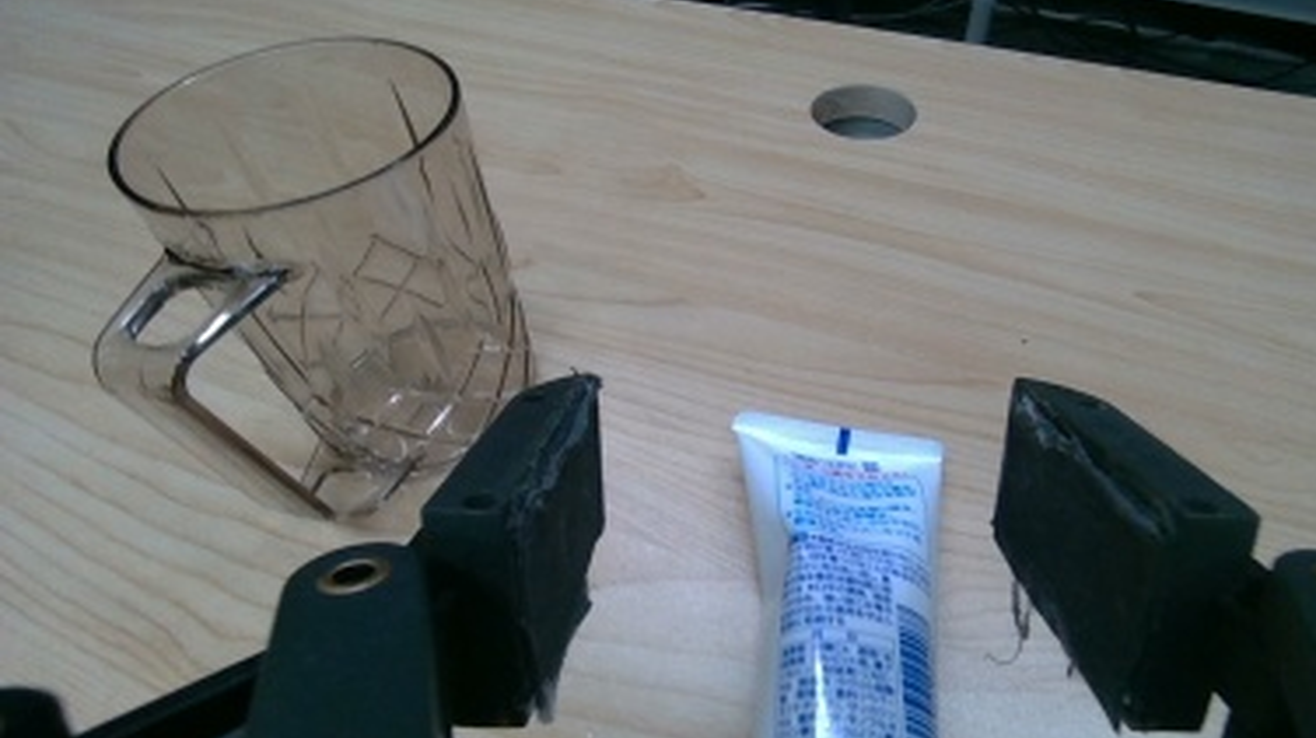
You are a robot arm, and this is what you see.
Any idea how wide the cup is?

About 9.5 cm

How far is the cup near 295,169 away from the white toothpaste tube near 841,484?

About 17.7 cm

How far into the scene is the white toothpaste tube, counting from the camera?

About 20.7 cm

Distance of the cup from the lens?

About 21.4 cm

